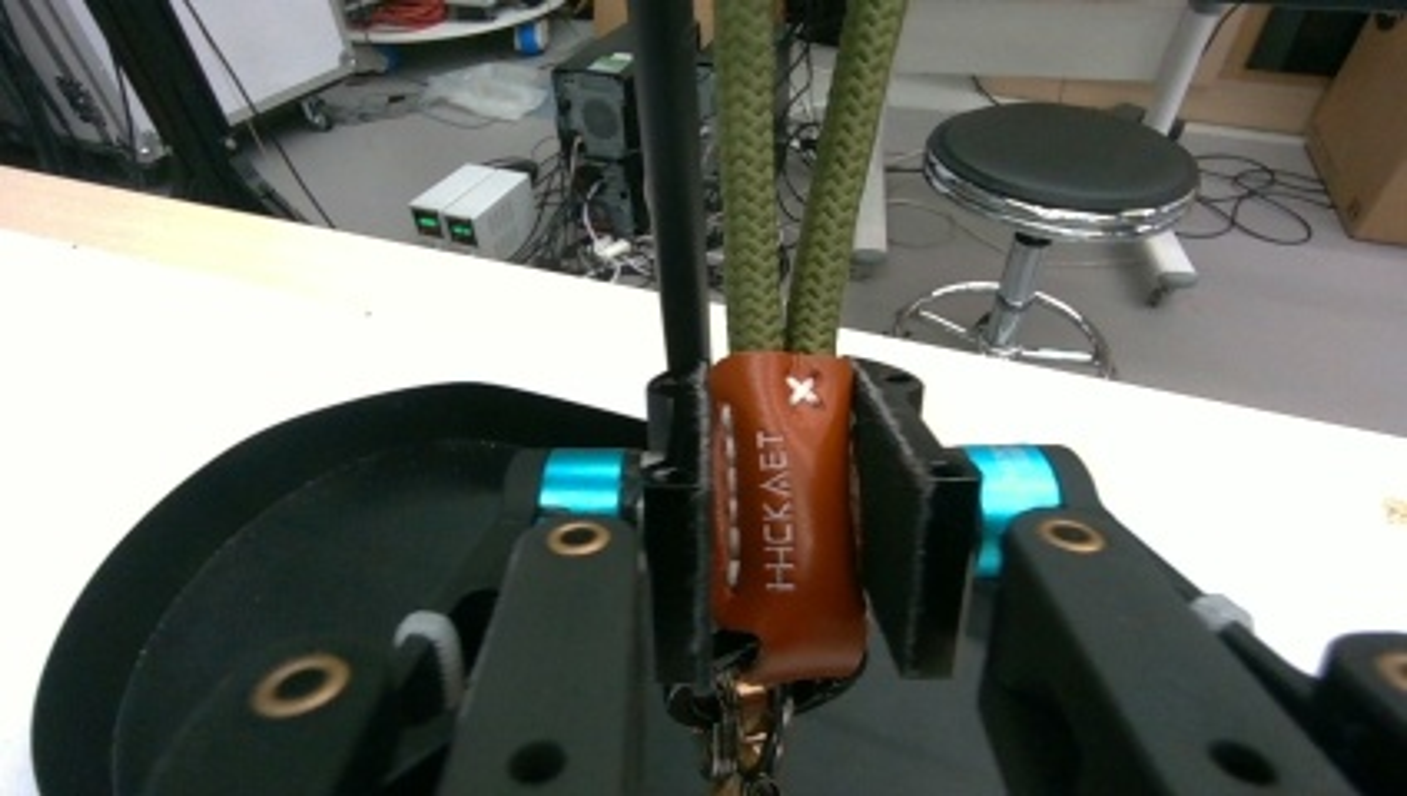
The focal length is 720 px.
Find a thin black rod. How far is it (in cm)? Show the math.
Position in the image: (681, 253)
Endpoints: (650, 188), (703, 182)
Size in the image = sqrt((703 - 650)**2 + (188 - 182)**2) = 53 px
Actual size ~ 1.1 cm
Depth = focal length * actual size / size in the image = 720 * 1.1 / 53 = 14.9 cm
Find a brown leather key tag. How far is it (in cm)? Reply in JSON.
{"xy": [788, 598], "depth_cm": 8.5}
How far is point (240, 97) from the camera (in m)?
1.708
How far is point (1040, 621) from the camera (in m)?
0.061
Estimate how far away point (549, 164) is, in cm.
195.2
